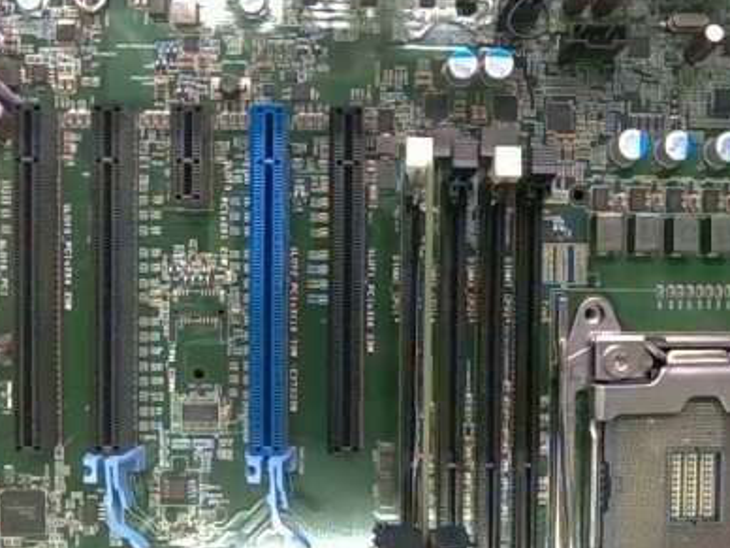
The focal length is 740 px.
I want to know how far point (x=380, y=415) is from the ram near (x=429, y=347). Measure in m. 0.023 meters
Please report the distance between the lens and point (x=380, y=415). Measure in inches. 7.9 inches
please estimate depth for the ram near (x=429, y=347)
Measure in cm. 19.9 centimeters
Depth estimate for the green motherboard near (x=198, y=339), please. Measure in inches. 7.9 inches
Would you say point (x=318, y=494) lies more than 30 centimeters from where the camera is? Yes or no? no
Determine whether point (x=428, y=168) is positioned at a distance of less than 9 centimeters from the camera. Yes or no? no
